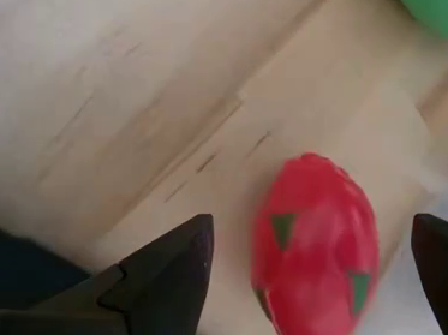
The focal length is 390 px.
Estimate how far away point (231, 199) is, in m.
0.153
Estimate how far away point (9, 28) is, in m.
0.112
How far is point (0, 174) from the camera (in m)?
0.116
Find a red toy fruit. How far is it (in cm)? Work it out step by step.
Position in the image: (316, 249)
Opposite edges: (254, 261), (377, 261)
Size in pixels = 377 − 254 = 123 px
Actual size ≈ 4.1 cm
Distance from the camera = focal length × actual size ÷ size in pixels = 390 × 4.1 ÷ 123 = 13.0 cm
